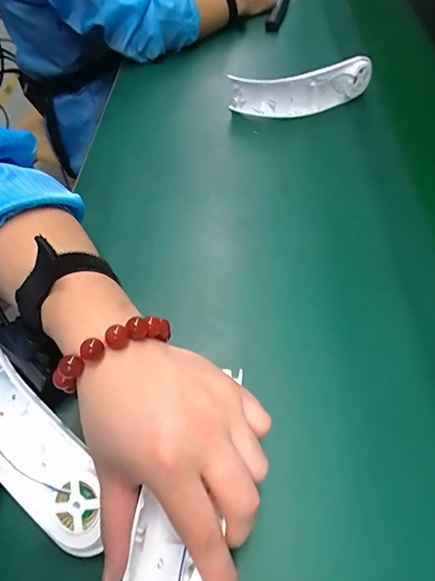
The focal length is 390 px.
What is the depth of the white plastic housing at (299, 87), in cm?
50.2
